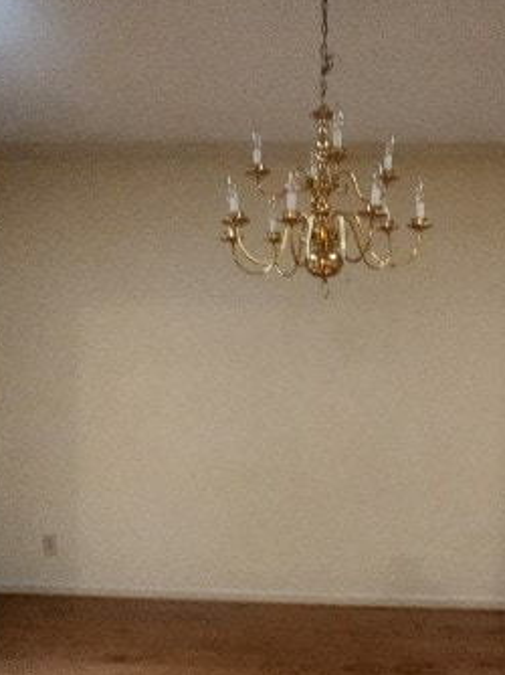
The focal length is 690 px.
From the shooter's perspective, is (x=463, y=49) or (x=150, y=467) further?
(x=150, y=467)

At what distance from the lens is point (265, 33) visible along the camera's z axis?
2816mm

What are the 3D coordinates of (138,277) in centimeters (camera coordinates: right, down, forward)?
(-72, -37, 461)

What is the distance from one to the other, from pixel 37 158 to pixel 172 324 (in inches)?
55.3

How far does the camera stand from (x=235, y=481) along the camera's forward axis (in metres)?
4.45

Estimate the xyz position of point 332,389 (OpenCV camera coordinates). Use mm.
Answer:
(532, 345, 4389)

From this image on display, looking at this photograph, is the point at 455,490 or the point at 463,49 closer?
the point at 463,49

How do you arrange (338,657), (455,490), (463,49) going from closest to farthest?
1. (463,49)
2. (338,657)
3. (455,490)

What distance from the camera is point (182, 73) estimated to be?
329 centimetres

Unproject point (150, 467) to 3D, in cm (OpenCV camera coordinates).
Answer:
(-64, 87, 454)

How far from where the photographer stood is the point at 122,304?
462 centimetres

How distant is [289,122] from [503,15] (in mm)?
1535

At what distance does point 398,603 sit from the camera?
4240 millimetres

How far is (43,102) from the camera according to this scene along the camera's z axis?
379 cm

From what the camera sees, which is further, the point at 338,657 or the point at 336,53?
the point at 338,657

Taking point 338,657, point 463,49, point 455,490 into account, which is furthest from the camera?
point 455,490

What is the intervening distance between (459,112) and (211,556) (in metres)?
3.08

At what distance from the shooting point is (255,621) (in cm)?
407

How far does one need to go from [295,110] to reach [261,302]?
127 cm

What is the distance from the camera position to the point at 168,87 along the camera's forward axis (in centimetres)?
348

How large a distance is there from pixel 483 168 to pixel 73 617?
3771mm

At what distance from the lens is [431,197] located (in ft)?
14.2

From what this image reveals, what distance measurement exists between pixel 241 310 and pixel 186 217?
700 mm
